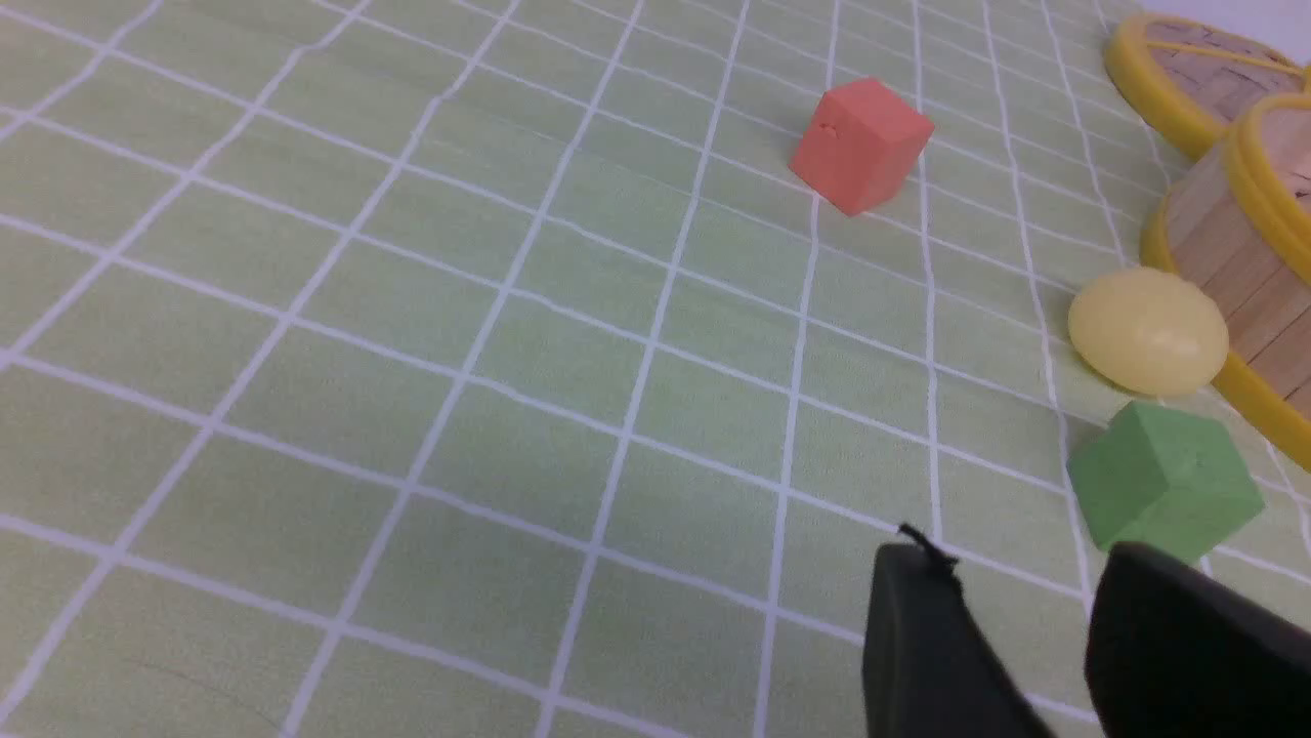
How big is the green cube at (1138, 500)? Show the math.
Real span: about 5.2 cm
Edge pixels: (1091, 536), (1227, 434)
Span in pixels = sqrt((1227 - 1091)^2 + (536 - 434)^2) = 170 px
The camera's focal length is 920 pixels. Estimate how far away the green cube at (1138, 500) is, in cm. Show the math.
Distance = focal length * real span / span in pixels = 920 * 5.2 / 170 = 28.1 cm
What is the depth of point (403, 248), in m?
0.278
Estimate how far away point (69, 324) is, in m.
0.223
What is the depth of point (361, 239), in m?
0.275
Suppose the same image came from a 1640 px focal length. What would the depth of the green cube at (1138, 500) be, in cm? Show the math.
Distance = focal length * real span / span in pixels = 1640 * 5.2 / 170 = 50.2 cm
